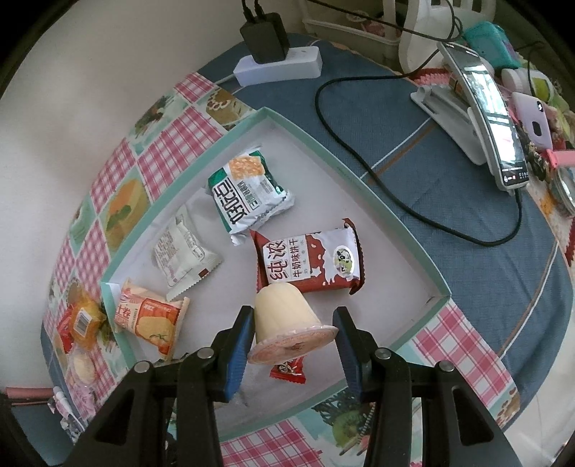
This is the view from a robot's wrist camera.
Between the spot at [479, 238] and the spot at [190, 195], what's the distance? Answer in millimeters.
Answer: Approximately 295 millimetres
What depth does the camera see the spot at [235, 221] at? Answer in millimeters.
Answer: Approximately 170 millimetres
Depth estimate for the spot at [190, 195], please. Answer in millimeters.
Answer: Approximately 221 millimetres
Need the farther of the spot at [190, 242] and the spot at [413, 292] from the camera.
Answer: The spot at [190, 242]
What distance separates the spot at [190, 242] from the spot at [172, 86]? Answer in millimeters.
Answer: Approximately 342 millimetres
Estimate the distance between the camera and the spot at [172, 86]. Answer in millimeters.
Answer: Approximately 281 millimetres
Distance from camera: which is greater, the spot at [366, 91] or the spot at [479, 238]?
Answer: The spot at [366, 91]
